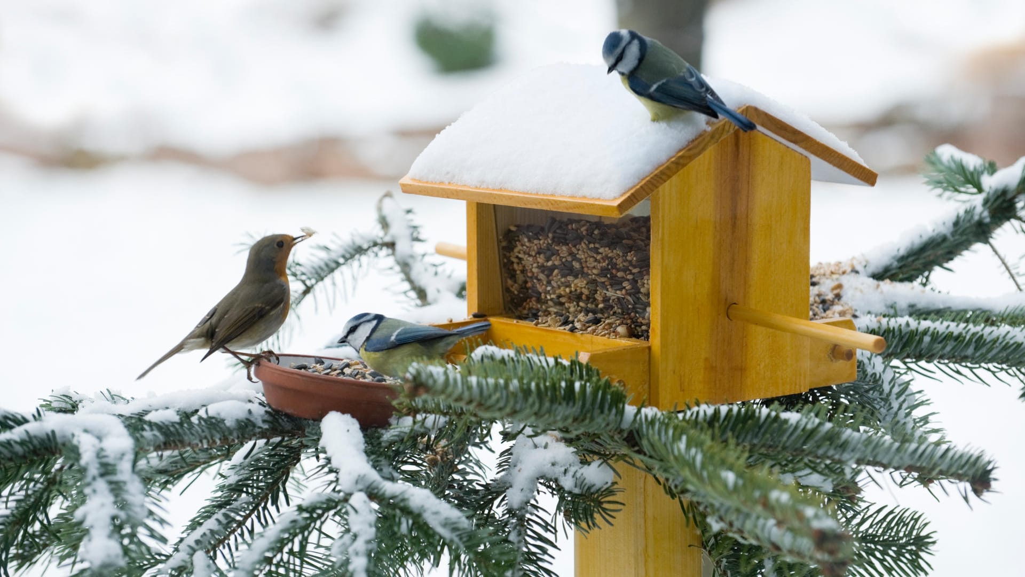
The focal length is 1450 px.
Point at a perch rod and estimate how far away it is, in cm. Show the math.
Position in the image: (806, 327)
Opposite edges: (726, 309), (885, 346)
Size in pixels = sqrt((885 - 726)^2 + (346 - 309)^2) = 163 px
True size ≈ 10.7 cm
Depth = focal length * true size / size in pixels = 1450 * 10.7 / 163 = 95.2 cm
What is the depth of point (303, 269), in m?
1.30
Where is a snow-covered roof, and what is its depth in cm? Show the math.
Position in the image: (599, 142)
Opposite edges: (414, 162), (853, 150)
Size in pixels = sqrt((853 - 414)^2 + (162 - 150)^2) = 439 px
True size ≈ 30.8 cm
Depth = focal length * true size / size in pixels = 1450 * 30.8 / 439 = 101.7 cm
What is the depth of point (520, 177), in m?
1.01
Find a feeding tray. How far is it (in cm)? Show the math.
Position in the image: (324, 392)
Opposite edges: (253, 373), (394, 407)
Size in pixels = sqrt((394 - 253)^2 + (407 - 373)^2) = 145 px
True size ≈ 9.2 cm
Depth = focal length * true size / size in pixels = 1450 * 9.2 / 145 = 92.0 cm
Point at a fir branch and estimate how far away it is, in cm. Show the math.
Position in the image: (649, 445)
Opposite edges: (415, 365), (845, 546)
Size in pixels = sqrt((845 - 415)^2 + (546 - 365)^2) = 467 px
True size ≈ 25.8 cm
Depth = focal length * true size / size in pixels = 1450 * 25.8 / 467 = 80.1 cm
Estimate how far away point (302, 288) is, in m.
1.31
